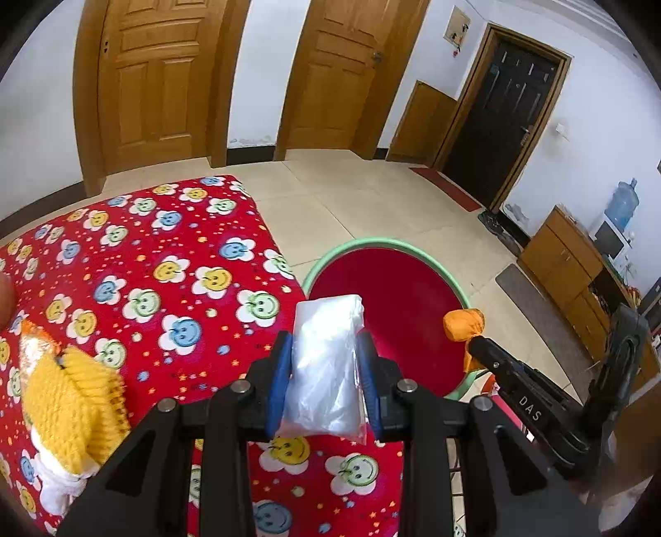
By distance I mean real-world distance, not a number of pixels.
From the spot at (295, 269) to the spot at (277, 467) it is 36.6 inches.
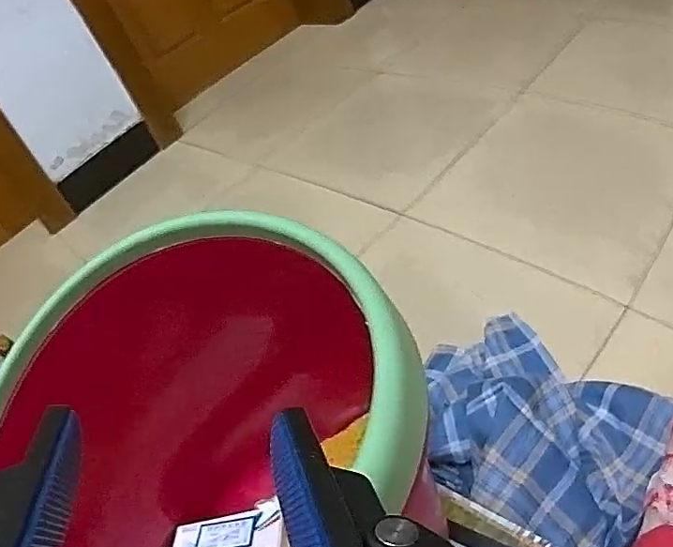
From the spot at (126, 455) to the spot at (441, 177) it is 38.9 inches.
